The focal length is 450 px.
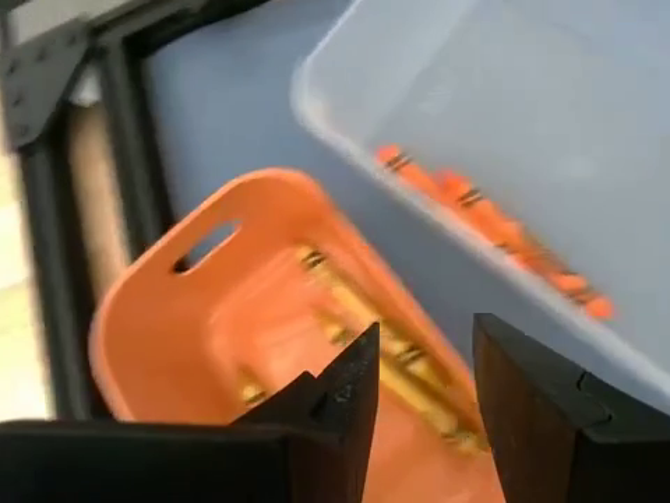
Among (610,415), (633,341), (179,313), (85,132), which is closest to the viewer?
(610,415)

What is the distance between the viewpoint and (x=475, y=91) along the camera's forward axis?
20.9cm

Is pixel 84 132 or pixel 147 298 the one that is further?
pixel 84 132

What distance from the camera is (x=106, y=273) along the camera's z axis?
0.248 m

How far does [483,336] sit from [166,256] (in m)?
0.130

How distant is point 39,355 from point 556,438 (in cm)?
27.3

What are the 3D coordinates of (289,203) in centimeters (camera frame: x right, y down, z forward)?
(-1.8, -1.9, 18.3)

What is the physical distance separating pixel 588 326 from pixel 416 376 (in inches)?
2.94

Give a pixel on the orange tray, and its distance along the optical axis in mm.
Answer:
(214, 322), 218 mm

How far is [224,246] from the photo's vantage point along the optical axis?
19.4 cm

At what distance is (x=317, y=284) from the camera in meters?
0.212

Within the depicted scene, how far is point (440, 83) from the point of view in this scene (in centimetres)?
21.4

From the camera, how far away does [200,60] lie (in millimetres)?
254

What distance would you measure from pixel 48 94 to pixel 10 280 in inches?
4.17

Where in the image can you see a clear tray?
(592, 154)

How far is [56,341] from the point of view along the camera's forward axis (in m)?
0.229

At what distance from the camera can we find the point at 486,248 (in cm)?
18.8

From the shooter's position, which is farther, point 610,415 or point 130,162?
point 130,162

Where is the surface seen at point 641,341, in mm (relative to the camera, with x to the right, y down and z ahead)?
(124, 37, 172)
